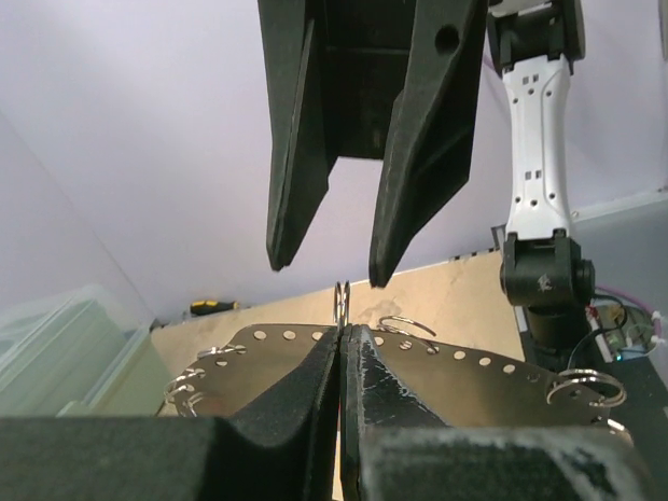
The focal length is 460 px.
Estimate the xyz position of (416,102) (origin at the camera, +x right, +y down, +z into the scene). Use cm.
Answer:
(2.7, -4.7, 14.7)

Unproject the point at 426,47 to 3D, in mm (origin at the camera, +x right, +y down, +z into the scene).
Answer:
(30, -65, 147)

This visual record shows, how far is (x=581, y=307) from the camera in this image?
0.457m

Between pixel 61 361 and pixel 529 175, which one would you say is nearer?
pixel 529 175

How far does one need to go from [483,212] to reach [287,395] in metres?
0.729

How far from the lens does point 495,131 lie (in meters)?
0.695

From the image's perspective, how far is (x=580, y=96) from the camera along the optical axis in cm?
64.4

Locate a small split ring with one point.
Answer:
(341,302)

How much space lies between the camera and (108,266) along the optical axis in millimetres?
953

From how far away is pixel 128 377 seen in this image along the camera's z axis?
67.5 cm

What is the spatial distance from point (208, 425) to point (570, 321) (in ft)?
1.634

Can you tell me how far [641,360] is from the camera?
0.454 meters

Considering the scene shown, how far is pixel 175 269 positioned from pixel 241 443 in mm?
970

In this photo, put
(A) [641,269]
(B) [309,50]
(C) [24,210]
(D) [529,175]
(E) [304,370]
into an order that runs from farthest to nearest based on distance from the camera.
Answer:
(C) [24,210] → (A) [641,269] → (D) [529,175] → (B) [309,50] → (E) [304,370]

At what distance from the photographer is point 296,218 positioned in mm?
165

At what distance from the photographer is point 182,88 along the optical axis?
75.5cm

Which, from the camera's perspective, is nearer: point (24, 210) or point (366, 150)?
point (366, 150)
